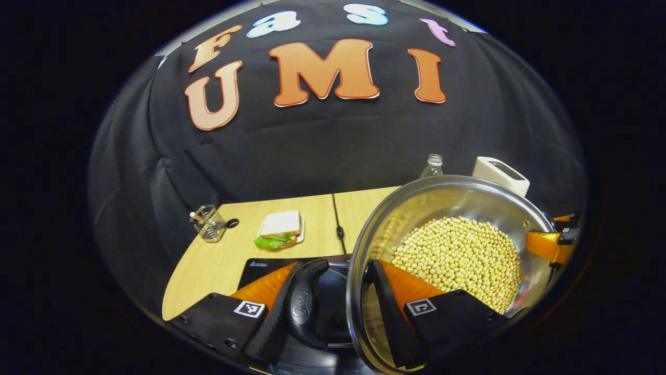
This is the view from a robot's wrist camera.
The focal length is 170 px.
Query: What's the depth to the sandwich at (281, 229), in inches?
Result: around 14.9 in
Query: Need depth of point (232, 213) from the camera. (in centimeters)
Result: around 53.2 cm
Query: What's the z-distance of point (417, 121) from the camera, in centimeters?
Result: around 48.0 cm
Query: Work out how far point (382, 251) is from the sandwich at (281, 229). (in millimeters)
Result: around 285 mm
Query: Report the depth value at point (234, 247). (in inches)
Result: around 14.9 in
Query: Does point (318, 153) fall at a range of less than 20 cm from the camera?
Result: no
